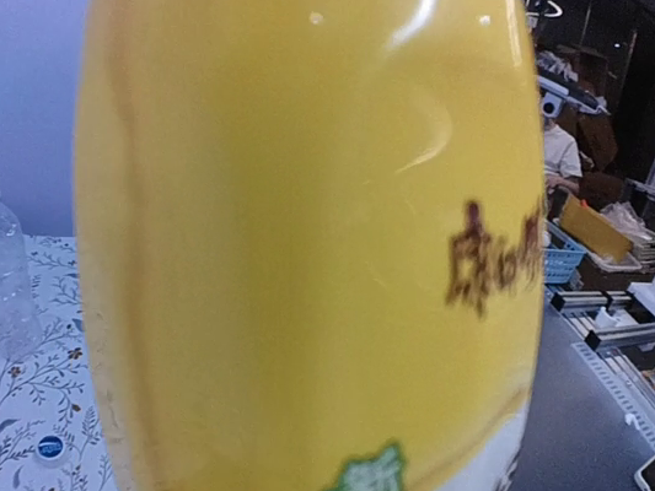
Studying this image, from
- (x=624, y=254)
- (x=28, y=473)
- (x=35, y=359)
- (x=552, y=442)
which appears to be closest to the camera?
(x=28, y=473)

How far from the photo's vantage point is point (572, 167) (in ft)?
6.74

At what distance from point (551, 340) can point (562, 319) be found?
87 millimetres

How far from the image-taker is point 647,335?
2.117 feet

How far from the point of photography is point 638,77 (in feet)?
10.68

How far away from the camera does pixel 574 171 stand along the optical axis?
205.6 centimetres

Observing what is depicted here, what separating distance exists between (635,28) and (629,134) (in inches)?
50.83

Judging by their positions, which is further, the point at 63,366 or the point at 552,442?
the point at 552,442

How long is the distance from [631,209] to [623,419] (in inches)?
53.58

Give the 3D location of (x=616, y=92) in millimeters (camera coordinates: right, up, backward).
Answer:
(3133, 1656, -3602)

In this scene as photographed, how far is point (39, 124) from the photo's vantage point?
1.803 ft

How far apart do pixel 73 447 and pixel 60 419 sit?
1.50 inches

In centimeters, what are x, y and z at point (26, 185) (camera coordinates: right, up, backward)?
(-51.7, 10.7, -58.9)

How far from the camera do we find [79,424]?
1.076 ft

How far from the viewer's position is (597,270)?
3.952 feet

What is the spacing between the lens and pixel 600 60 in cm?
349.4

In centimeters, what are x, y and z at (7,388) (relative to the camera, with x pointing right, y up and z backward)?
(-33.3, -14.9, -33.2)

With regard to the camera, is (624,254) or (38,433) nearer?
(38,433)

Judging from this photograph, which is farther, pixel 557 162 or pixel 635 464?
pixel 557 162

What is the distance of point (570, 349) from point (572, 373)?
0.225 ft

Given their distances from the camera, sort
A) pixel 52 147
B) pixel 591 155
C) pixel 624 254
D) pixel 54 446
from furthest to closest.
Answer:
pixel 591 155
pixel 624 254
pixel 52 147
pixel 54 446

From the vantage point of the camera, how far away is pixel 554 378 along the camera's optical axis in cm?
52.6

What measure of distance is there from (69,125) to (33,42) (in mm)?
154
